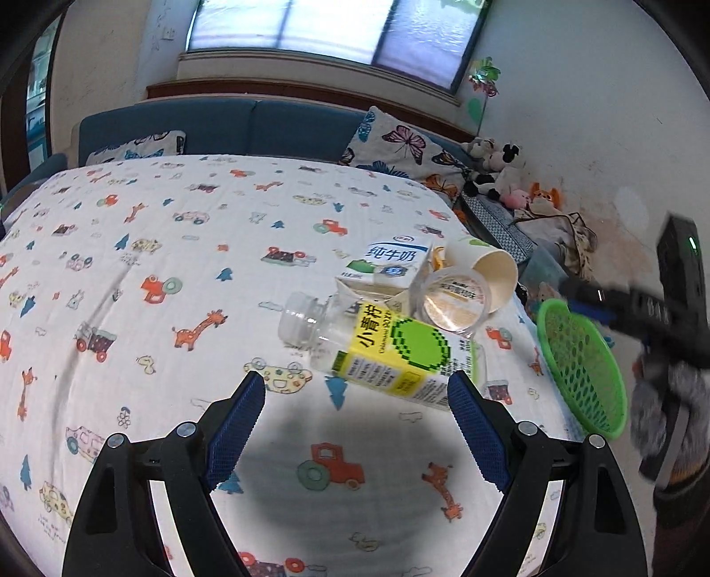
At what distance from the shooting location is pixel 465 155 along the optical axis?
48.48 inches

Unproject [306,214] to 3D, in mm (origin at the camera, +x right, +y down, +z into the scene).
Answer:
(-65, -121, 360)

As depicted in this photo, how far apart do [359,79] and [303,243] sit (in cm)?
181.6

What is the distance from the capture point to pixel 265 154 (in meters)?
1.065

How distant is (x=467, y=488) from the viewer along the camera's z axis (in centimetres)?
16.3

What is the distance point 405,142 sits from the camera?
1.056 meters

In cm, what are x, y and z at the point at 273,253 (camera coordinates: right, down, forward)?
(-8.9, -5.3, 28.7)

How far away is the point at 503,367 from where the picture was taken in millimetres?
261

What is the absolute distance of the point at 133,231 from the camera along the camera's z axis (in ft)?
0.829

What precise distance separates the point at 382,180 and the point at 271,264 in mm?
372

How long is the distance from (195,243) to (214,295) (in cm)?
8.7

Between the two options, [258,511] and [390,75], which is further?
[390,75]

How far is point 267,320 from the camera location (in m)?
0.226

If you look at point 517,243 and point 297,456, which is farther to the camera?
point 517,243

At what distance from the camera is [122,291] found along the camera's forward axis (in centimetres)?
19.6

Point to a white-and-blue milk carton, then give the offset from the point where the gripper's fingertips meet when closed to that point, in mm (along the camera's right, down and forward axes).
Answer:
(391, 262), offset (33, -70, 111)

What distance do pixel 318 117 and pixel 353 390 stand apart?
1.216 metres

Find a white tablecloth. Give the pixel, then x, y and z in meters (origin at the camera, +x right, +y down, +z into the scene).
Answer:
(187, 249), at (-0.184, -0.058, 0.257)

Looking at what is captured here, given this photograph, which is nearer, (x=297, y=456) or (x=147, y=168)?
(x=297, y=456)

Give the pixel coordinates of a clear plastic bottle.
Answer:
[377,351]

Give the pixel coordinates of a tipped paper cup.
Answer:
[493,271]

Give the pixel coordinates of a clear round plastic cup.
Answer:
(453, 306)
